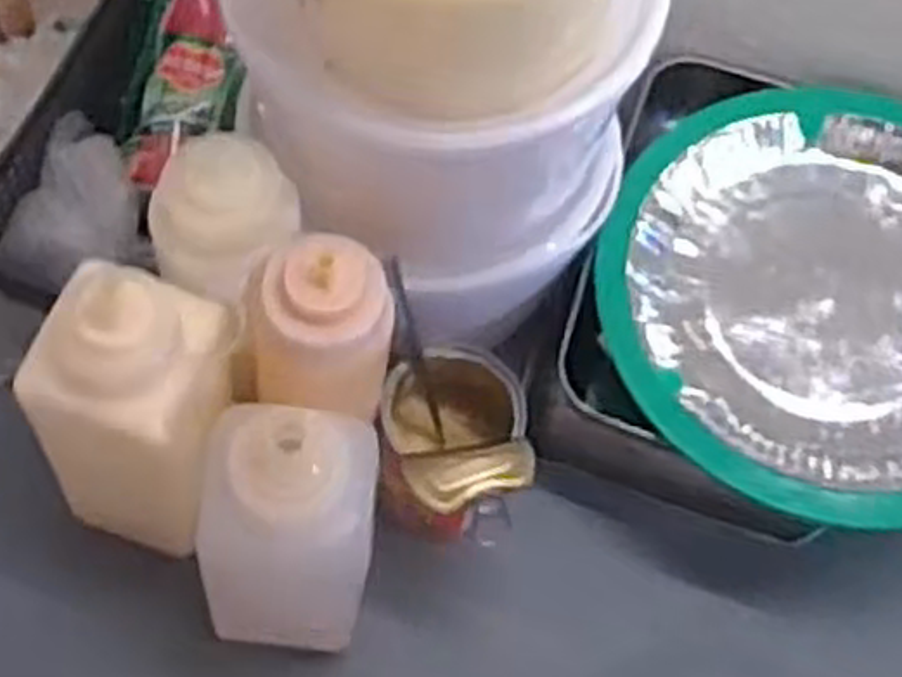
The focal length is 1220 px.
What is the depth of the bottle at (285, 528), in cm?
59.1
